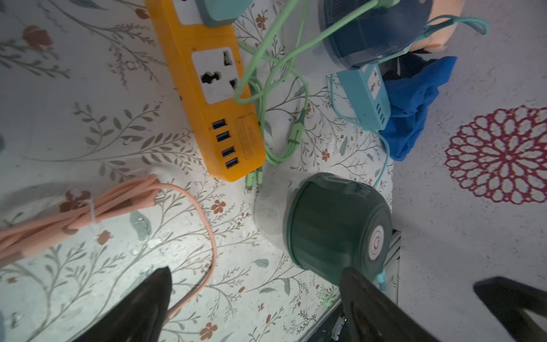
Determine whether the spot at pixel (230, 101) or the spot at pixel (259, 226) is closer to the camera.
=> The spot at pixel (230, 101).
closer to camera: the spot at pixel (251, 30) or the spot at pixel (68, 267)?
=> The spot at pixel (68, 267).
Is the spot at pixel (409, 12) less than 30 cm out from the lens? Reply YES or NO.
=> YES.
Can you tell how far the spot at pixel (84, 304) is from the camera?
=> About 13 cm.
